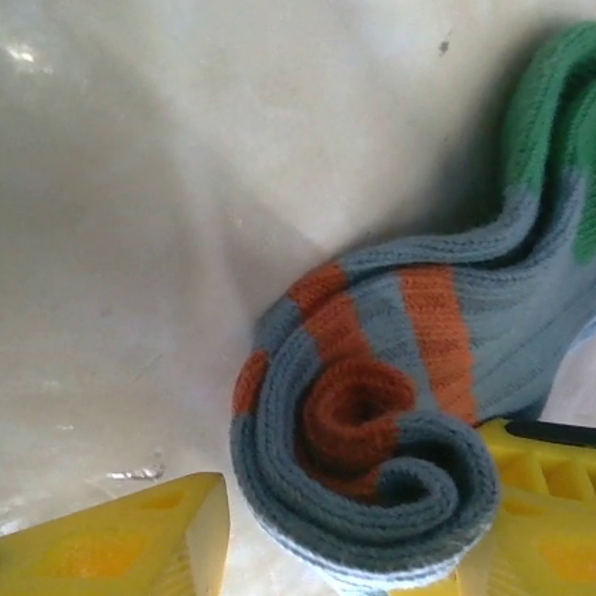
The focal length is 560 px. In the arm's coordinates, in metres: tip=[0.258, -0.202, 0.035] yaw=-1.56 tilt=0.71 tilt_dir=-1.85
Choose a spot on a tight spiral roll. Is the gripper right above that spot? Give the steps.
Tight spiral roll: pixel (368, 445)
Going straight down, the gripper lands at: (270, 426)
Gap right in the picture: about 0.004 m
Gap up in the picture: about 0.013 m, ignoring height (the point only appears below the landing spot because of the viewpoint)
Picture right, in the arm's axes = (cos(yaw), sin(yaw)) = (cos(-1.56), sin(-1.56)) = (0.011, -1.000)
Picture up, in the arm's axes = (-sin(yaw), cos(yaw)) = (1.000, 0.011)
Move = gap right * picture right + gap up * picture up = 0.004 * (0.011, -1.000) + 0.013 * (1.000, 0.011) = (0.013, -0.004) m
Target = tip + move = (0.258, -0.202) + (0.013, -0.004) = (0.271, -0.206) m
Distance to move = sqrt(0.013^2 + (-0.004)^2) = 0.014 m
Lined up (within 0.02 m)? 0.014 < 0.02, so yes
